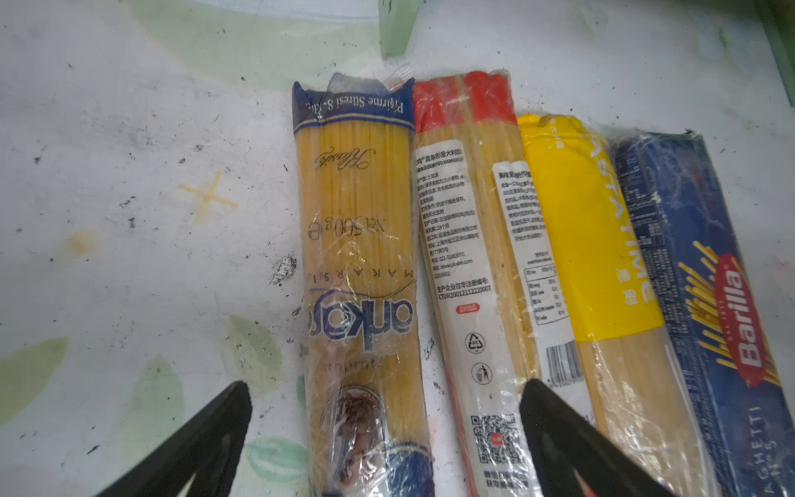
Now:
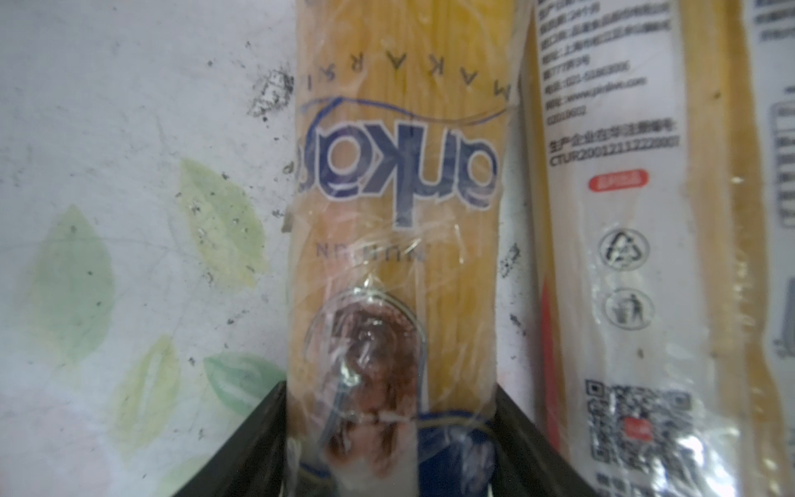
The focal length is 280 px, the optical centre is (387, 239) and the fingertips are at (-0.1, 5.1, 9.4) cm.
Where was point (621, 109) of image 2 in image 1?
[464, 274]
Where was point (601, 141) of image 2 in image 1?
[458, 288]
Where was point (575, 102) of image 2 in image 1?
[445, 269]
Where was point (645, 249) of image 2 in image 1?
[483, 342]
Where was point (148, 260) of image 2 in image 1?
[207, 383]
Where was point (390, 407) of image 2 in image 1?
[370, 447]
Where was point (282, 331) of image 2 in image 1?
[295, 417]
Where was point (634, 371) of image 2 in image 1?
[489, 407]
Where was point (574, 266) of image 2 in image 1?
[456, 353]
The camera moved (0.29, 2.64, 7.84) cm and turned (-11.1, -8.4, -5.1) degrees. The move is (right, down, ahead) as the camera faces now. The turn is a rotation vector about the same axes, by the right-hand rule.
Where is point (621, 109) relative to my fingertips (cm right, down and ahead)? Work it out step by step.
In image 1: (464, 274)
Lens distortion: small, but non-square pixels can throw off triangulation
Depth ≈ 7.7 cm
Right of the camera ≈ 6.4 cm
Down from the camera ≈ -3.3 cm
Offset = (right, down, depth) − fingertips = (6.4, -3.3, 7.7) − (-0.1, 5.1, 9.4) = (6.5, -8.4, -1.7) cm
Between the fingers? no
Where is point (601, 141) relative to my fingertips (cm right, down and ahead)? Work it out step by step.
In image 1: (458, 288)
Lens distortion: small
Without the rotation = (458, 288) rotated by (11.1, 8.4, 5.1) degrees = (500, 242)
Shift in x = 500 − 601 = -101 px
Pixels from centre = 500 − 387 = 113 px
Depth = (focal length × move right − pixels from centre × move ahead) ÷ shift = (280 × 0.29 − 113 × 7.84) ÷ (-101) = (81.2 − 885.92) ÷ (-101) = -804.72 ÷ (-101) = 8.0 cm
Right of the camera ≈ 6.1 cm
Down from the camera ≈ -2.6 cm
Offset = (right, down, depth) − fingertips = (6.1, -2.6, 8.0) − (-0.1, 5.1, 9.4) = (6.2, -7.7, -1.4) cm
Between the fingers? no
